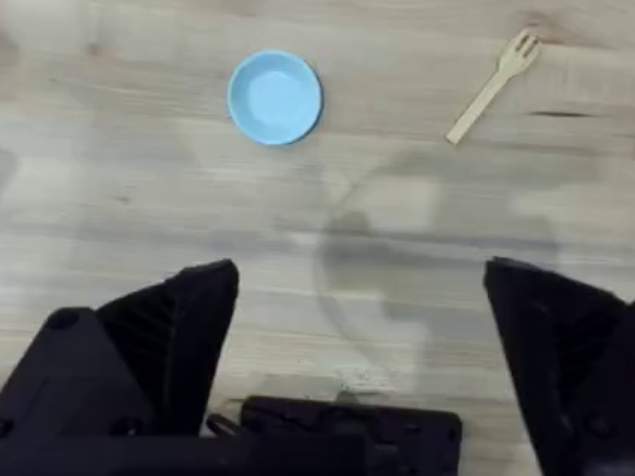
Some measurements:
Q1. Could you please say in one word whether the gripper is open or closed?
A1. Open

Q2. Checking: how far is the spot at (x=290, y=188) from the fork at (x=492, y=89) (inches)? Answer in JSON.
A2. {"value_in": 7.6}

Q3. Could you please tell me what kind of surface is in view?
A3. A light wooden surface

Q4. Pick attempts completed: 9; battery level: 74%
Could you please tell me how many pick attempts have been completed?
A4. 9 pick attempts

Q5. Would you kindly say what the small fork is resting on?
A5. On the wooden surface

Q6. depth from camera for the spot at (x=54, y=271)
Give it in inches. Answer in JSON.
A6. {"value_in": 19.9}

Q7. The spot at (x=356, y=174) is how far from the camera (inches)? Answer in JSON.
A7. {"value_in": 18.7}

